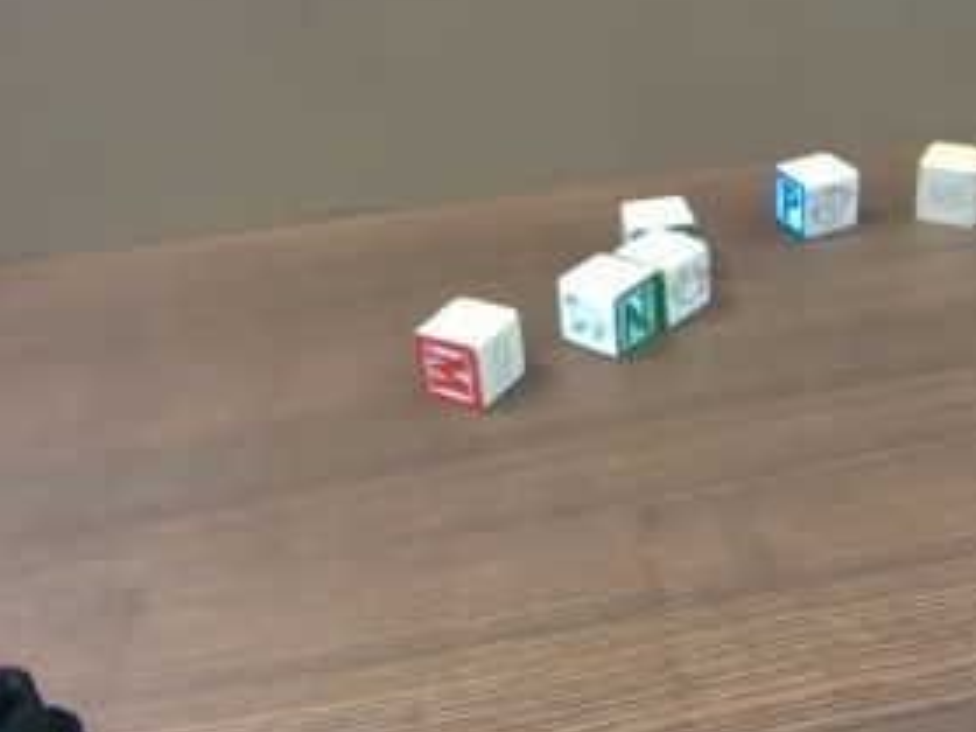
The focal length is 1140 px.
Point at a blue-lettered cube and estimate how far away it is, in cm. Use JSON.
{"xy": [813, 183], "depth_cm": 54.0}
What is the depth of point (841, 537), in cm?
36.6
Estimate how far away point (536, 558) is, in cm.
36.8
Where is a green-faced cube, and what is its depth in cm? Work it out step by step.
Pixel: (613, 288)
Endpoints: (561, 306), (662, 306)
Apparent size = 662 − 561 = 101 px
True size ≈ 4.2 cm
Distance = focal length × true size / apparent size = 1140 × 4.2 / 101 = 47.4 cm
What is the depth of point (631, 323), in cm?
46.9
